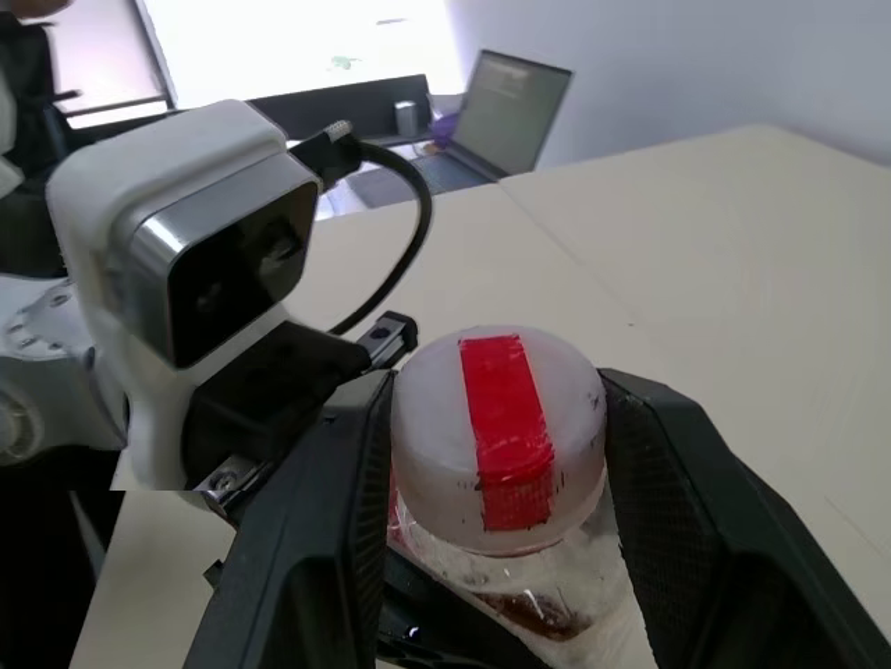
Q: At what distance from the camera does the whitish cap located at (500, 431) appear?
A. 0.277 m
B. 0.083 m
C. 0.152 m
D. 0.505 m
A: B
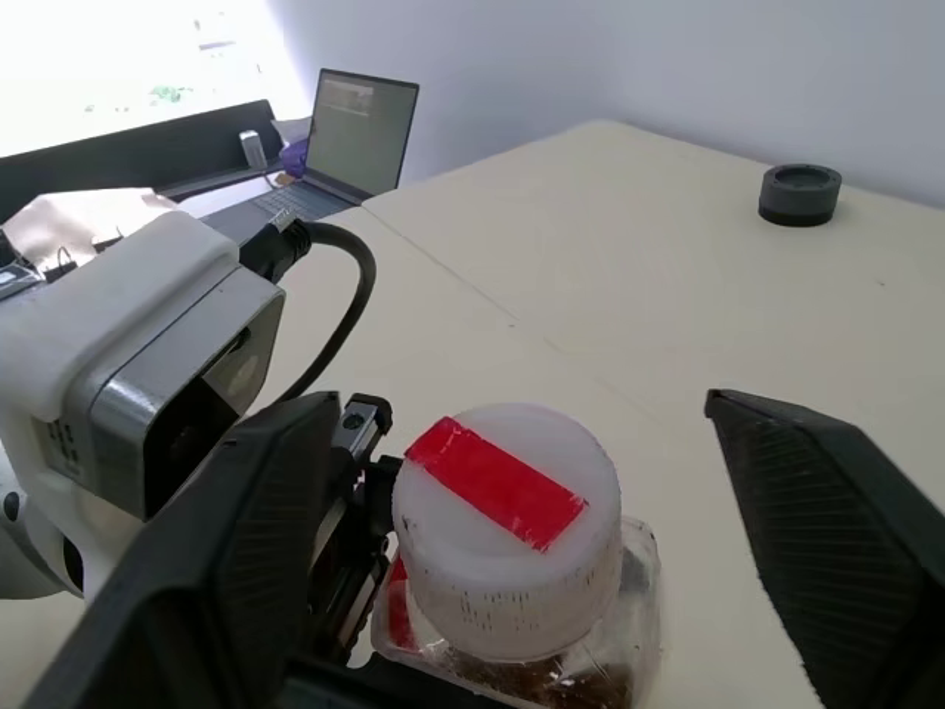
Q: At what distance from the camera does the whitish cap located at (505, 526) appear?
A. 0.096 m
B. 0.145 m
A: A
